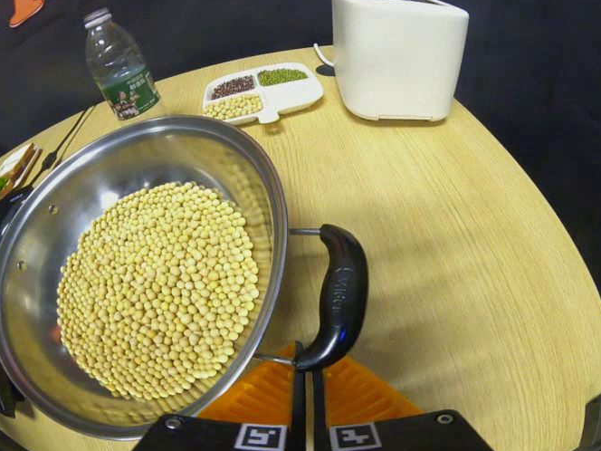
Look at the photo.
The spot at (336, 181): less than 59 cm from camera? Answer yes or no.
yes
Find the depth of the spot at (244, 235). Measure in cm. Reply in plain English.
Maybe 21 cm.
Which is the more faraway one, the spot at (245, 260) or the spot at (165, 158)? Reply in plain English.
The spot at (165, 158) is the farther one.
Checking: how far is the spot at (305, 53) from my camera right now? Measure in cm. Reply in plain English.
Depth: 44 cm.
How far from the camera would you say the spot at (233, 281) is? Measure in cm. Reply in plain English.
Depth: 19 cm.
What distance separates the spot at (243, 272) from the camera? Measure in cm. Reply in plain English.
Maybe 19 cm.
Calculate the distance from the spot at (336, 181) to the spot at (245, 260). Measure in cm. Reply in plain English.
It comes to 11 cm.
